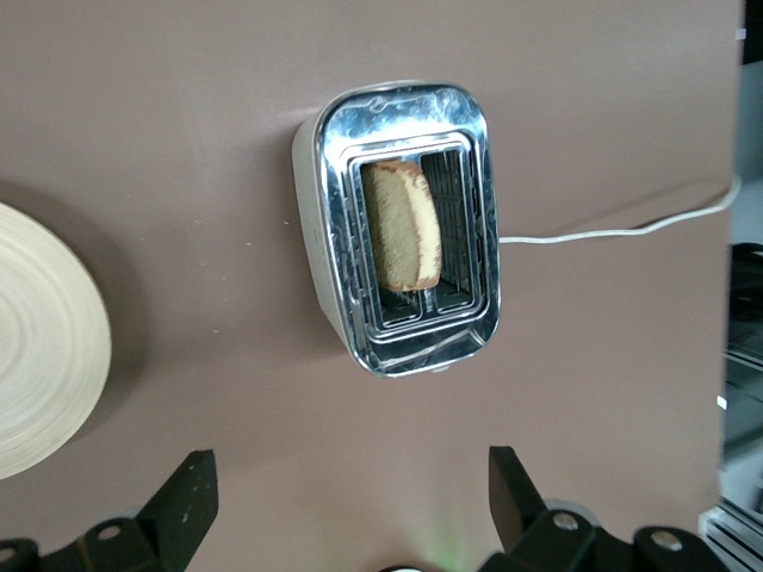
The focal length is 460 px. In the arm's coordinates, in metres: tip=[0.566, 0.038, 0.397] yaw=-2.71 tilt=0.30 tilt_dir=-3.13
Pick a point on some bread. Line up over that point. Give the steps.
Bread: pixel (402, 227)
Where the gripper would land: (277, 262)
Error right in the image: about 0.084 m
Error up in the image: about 0.059 m
Image right, in the arm's axes = (cos(yaw), sin(yaw)) = (cos(-2.71), sin(-2.71)) = (-0.908, -0.418)
Image up, in the arm's axes = (-sin(yaw), cos(yaw)) = (0.418, -0.908)
Move = error right * image right + error up * image up = 0.084 * (-0.908, -0.418) + 0.059 * (0.418, -0.908) = (-0.052, -0.089) m
New position = tip + move = (0.566, 0.038) + (-0.052, -0.089) = (0.514, -0.051) m
Length of the move = sqrt((-0.052)^2 + (-0.089)^2) = 0.103 m
Already lined up (within 0.02 m)? 0.103 >= 0.02, so no
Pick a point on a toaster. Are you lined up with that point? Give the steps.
Toaster: pixel (398, 113)
Where the gripper would land: (277, 262)
Error right in the image: about 0.090 m
Error up in the image: about 0.145 m
Image right, in the arm's axes = (cos(yaw), sin(yaw)) = (cos(-2.71), sin(-2.71)) = (-0.908, -0.418)
Image up, in the arm's axes = (-sin(yaw), cos(yaw)) = (0.418, -0.908)
Move = error right * image right + error up * image up = 0.090 * (-0.908, -0.418) + 0.145 * (0.418, -0.908) = (-0.021, -0.169) m
New position = tip + move = (0.566, 0.038) + (-0.021, -0.169) = (0.545, -0.131) m
Length of the move = sqrt((-0.021)^2 + (-0.169)^2) = 0.170 m
Lined up (within 0.02 m)? 0.170 >= 0.02, so no
